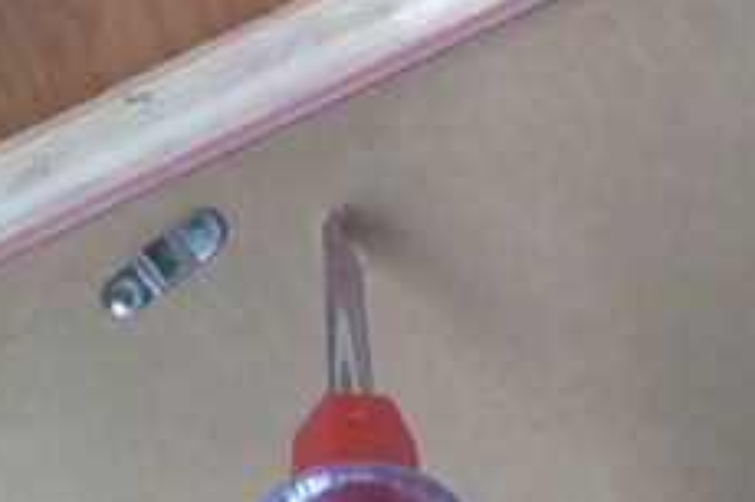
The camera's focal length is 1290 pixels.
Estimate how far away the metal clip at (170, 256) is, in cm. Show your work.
Actual size ≈ 2.6 cm
Endpoints: (105, 309), (220, 217)
Size in pixels = √((220 − 105)² + (309 − 217)²) = 147 px
Distance from the camera = focal length × actual size ÷ size in pixels = 1290 × 2.6 ÷ 147 = 22.8 cm
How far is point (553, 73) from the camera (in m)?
0.219
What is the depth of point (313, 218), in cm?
22.1
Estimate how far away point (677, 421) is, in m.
0.211
